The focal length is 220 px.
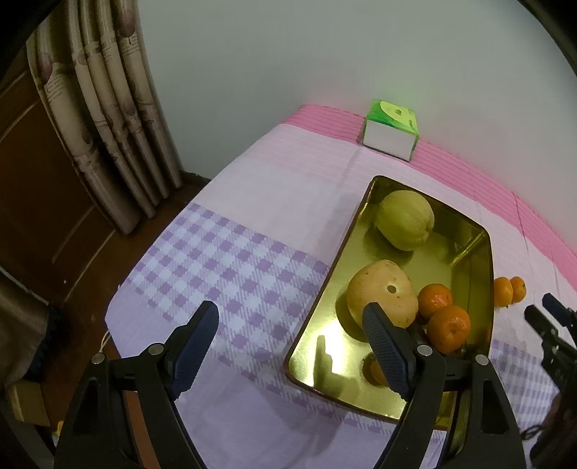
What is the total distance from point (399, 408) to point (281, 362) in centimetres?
12.2

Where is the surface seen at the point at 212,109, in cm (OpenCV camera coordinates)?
(-25.1, -44.4, 60.0)

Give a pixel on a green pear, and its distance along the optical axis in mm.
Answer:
[404, 226], 201 mm

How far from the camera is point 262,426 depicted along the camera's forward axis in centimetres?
14.1

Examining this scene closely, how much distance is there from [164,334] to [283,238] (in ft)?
0.542

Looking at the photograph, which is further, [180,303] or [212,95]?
[212,95]

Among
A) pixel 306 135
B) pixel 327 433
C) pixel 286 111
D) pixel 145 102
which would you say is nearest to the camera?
pixel 327 433

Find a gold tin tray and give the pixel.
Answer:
[480,274]

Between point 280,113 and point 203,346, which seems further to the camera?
point 280,113

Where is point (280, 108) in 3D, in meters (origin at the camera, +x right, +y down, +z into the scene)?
(-0.023, -0.358, 0.509)

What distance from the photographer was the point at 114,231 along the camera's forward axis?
897mm

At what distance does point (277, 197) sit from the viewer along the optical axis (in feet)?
0.919

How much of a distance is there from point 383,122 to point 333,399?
37.9 centimetres

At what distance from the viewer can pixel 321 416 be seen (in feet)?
0.481

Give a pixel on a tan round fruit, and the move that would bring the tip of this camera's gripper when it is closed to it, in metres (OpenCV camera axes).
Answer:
(382, 292), offset (0.075, 0.004, 0.032)

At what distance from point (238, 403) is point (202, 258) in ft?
0.506

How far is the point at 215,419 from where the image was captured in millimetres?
142

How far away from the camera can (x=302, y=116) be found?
1.349ft

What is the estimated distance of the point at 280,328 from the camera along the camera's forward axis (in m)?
0.192

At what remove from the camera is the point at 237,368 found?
0.171 meters
